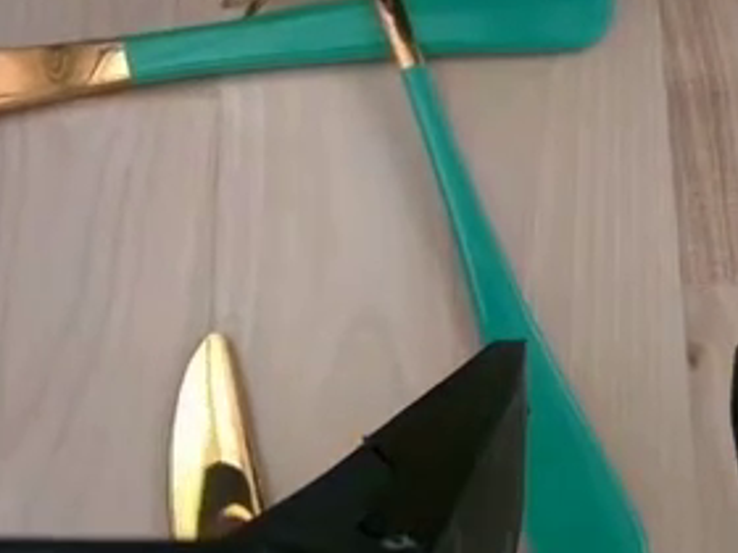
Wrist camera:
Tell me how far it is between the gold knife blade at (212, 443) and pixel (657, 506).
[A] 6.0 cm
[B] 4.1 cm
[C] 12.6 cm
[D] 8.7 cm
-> [D] 8.7 cm
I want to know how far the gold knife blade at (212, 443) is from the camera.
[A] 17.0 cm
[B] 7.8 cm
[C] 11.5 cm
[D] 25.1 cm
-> [A] 17.0 cm
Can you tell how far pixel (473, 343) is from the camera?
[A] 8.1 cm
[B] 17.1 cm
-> [B] 17.1 cm
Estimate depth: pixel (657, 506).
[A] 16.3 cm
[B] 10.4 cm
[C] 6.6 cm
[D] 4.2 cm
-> [A] 16.3 cm
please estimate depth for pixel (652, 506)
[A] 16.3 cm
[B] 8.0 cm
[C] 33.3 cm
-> [A] 16.3 cm
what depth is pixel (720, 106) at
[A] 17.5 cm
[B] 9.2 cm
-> [A] 17.5 cm
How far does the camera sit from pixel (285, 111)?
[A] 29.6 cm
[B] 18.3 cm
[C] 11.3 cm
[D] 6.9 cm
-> [B] 18.3 cm
